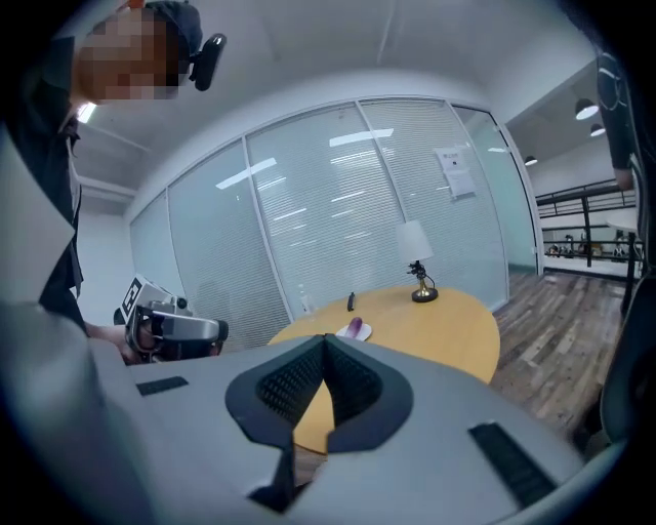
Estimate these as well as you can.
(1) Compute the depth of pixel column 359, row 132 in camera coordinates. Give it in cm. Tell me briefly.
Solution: Pixel column 359, row 132 is at a depth of 111.9 centimeters.
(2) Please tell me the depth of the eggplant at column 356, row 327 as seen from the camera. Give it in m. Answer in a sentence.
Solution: From the lens, the eggplant at column 356, row 327 is about 0.593 meters away.
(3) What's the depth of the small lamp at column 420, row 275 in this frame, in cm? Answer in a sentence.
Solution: The small lamp at column 420, row 275 has a depth from the camera of 69.3 centimeters.
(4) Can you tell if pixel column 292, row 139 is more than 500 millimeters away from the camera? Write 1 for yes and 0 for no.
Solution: 1
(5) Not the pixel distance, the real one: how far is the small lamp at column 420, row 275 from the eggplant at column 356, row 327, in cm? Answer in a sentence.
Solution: A straight line from the small lamp at column 420, row 275 to the eggplant at column 356, row 327 would be 40.7 centimeters long.
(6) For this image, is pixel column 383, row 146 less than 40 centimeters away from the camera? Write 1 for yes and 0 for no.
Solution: 0
